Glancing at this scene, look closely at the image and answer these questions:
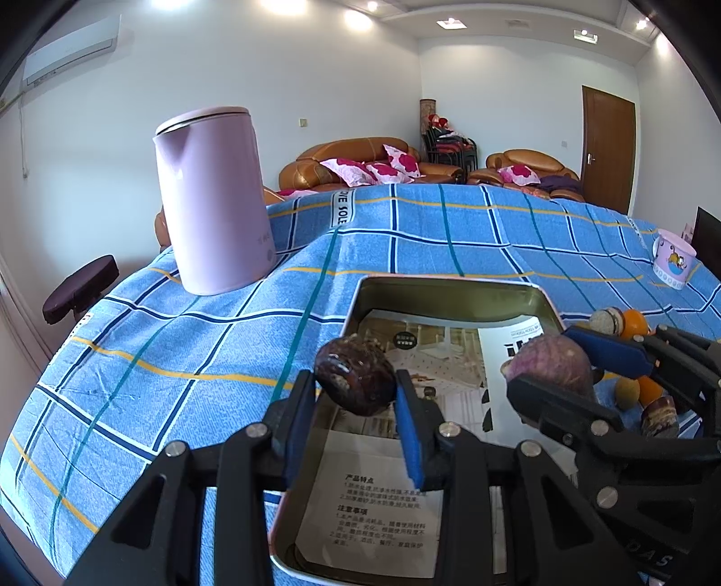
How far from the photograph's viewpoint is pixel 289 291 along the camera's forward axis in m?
0.275

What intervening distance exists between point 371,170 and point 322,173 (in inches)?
19.16

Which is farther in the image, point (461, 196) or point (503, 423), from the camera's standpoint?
point (461, 196)

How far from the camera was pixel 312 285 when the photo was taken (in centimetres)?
28.7

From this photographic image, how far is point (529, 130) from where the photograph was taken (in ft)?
8.890

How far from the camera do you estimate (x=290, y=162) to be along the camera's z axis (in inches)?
91.37

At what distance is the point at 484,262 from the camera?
1.031 feet

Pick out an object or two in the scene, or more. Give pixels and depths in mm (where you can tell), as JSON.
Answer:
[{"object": "pink patterned cup", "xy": [673, 264]}, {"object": "pink electric kettle", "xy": [214, 199], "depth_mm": 253}, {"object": "open metal tin", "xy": [451, 289], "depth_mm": 208}, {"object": "blue checked tablecloth", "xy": [158, 361], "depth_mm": 207}, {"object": "dark brown wrinkled fruit", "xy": [354, 377], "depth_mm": 102}]

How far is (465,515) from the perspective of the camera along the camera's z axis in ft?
0.148

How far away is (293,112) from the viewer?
6.918 ft

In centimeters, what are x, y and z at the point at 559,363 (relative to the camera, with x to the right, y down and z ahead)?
(8.8, 2.4, 9.1)

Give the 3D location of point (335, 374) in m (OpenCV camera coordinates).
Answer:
(-0.007, 0.026, 0.105)

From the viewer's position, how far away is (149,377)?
19.2cm

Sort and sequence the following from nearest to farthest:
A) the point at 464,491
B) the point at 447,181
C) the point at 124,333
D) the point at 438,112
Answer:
the point at 464,491 < the point at 124,333 < the point at 447,181 < the point at 438,112

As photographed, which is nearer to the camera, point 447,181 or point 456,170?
point 447,181

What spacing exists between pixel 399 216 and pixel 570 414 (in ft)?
1.117

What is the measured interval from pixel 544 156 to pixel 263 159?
3.477 m

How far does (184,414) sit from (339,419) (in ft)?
0.373
